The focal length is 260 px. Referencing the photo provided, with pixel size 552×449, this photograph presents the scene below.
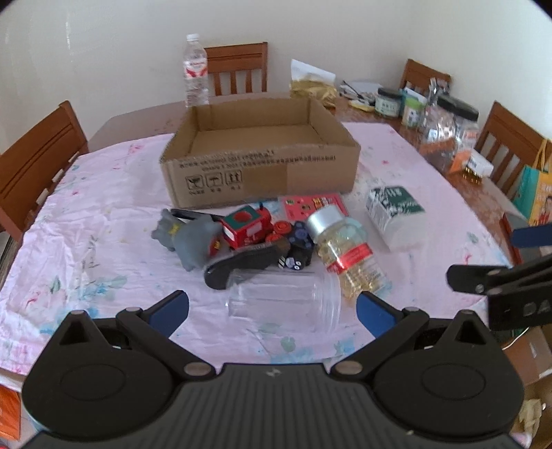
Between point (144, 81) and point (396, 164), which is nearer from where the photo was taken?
point (396, 164)

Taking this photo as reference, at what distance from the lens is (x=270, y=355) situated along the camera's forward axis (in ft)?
0.654

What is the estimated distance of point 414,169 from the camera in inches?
16.32

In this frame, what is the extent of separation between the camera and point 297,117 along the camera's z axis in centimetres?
49.4

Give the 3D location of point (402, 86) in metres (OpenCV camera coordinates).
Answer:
(0.813, -0.920, 1.280)

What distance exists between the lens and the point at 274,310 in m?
0.231

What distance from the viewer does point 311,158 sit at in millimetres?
300

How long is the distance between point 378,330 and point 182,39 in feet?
4.862

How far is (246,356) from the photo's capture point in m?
0.197

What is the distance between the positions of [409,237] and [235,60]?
1.272m

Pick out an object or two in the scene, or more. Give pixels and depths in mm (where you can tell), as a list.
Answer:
- clear plastic jar (283, 302)
- capsule bottle (345, 254): 216 mm
- red toy train (247, 228): 243 mm
- green-labelled MEDICAL box (395, 214): 265 mm
- grey toy animal (186, 238): 243 mm
- empty cardboard box (262, 162): 296 mm

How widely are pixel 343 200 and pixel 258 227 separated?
0.491 ft

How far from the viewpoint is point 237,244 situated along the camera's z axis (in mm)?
247

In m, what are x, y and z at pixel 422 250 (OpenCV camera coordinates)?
(0.184, 0.023, 0.279)

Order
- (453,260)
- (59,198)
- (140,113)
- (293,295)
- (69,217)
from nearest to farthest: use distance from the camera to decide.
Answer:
(293,295)
(453,260)
(69,217)
(59,198)
(140,113)

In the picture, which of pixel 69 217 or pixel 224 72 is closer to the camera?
pixel 69 217

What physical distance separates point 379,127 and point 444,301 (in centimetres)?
46.2

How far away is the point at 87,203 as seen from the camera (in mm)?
339
